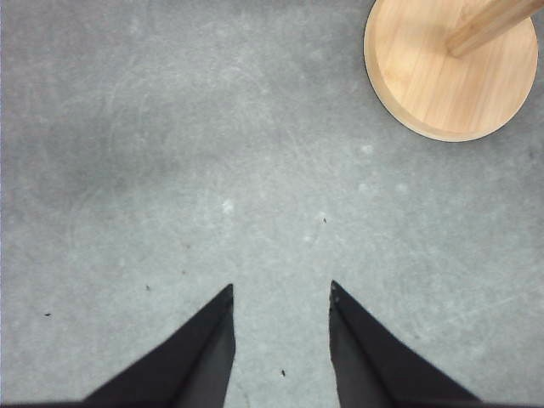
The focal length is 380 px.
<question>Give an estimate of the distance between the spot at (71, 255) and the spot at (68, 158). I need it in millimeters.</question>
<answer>74 millimeters</answer>
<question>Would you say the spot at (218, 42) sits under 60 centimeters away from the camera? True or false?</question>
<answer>True</answer>
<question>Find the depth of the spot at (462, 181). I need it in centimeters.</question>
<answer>33.5 centimeters</answer>
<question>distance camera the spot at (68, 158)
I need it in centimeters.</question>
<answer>29.6 centimeters</answer>
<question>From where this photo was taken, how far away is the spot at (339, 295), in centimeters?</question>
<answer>11.5 centimeters</answer>
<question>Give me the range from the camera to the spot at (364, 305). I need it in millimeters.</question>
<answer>319 millimeters</answer>
